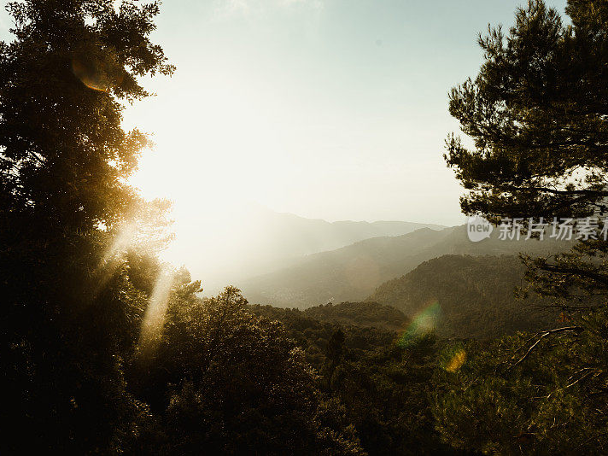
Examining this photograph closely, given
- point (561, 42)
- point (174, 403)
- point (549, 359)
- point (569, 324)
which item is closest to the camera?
point (561, 42)

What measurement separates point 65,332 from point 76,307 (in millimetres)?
436

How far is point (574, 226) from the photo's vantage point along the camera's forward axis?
6811mm

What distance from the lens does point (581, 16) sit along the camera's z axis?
5160 millimetres

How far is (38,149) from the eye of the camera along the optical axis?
571 cm

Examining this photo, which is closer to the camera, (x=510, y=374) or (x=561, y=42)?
(x=561, y=42)

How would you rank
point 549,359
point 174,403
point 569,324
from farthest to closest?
point 174,403, point 569,324, point 549,359

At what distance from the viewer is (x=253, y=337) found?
1137cm

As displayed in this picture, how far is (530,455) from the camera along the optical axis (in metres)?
5.12

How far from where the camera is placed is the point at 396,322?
61.7m

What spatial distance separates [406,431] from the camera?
16.5m

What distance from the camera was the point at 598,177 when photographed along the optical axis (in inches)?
255

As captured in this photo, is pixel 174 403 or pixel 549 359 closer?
pixel 549 359

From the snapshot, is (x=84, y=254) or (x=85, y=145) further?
(x=85, y=145)

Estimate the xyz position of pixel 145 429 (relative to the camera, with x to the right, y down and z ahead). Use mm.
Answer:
(-5068, 6505, 8643)

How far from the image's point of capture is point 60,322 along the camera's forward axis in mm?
4932

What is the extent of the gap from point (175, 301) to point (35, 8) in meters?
12.4

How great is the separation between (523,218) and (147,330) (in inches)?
521

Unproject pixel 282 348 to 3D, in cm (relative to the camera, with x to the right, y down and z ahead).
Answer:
(-90, 534, 1151)

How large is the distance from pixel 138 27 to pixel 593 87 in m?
10.4

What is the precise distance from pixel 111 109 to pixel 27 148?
196 cm

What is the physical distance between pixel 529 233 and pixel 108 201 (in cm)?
1134

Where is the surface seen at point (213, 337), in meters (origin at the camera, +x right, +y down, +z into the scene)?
(-3.98, 4.94, 11.86)
